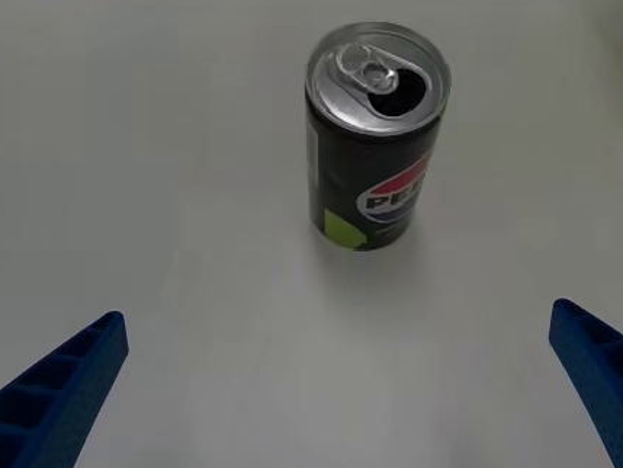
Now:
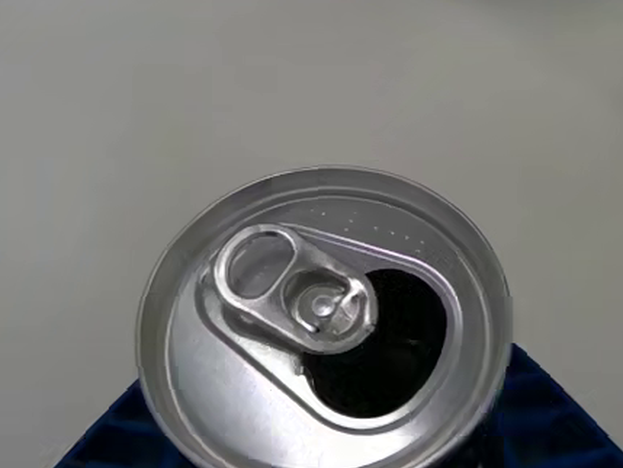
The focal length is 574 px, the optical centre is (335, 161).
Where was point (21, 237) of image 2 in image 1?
[162, 38]
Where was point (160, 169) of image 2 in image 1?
[253, 5]
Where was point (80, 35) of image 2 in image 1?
out of view
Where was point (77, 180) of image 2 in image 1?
[196, 5]
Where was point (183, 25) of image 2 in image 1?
out of view
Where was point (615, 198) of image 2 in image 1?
[555, 70]
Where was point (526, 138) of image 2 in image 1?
[508, 21]
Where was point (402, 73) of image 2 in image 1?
out of view
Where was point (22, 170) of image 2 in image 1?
out of view
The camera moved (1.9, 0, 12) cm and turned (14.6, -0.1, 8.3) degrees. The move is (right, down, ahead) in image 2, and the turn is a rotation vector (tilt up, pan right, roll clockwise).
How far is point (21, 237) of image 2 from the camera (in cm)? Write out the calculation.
Same point in image 1: (162, 38)
Lens distortion: small
Without the rotation = (162, 38) rotated by (-14.6, 0.1, -8.3) degrees = (161, 211)
Shift in x = 161 - 21 = 140 px
Pixels from centre = 161 - 335 = -174 px
Depth = (focal length * move right - pixels from centre * move ahead) / shift = (574 * 1.9 - (-174) * 12) / 140 = (1090.6 - (-2088)) / 140 = 3178.6 / 140 = 22.7 cm
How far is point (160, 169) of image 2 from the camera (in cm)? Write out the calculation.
Same point in image 1: (253, 5)
Lens distortion: small
Without the rotation = (253, 5) rotated by (-14.6, 0.1, -8.3) degrees = (246, 167)
Shift in x = 246 - 160 = 86 px
Pixels from centre = 246 - 335 = -89 px
Depth = (focal length * move right - pixels from centre * move ahead) / shift = (574 * 1.9 - (-89) * 12) / 86 = (1090.6 - (-1068)) / 86 = 2158.6 / 86 = 25.1 cm
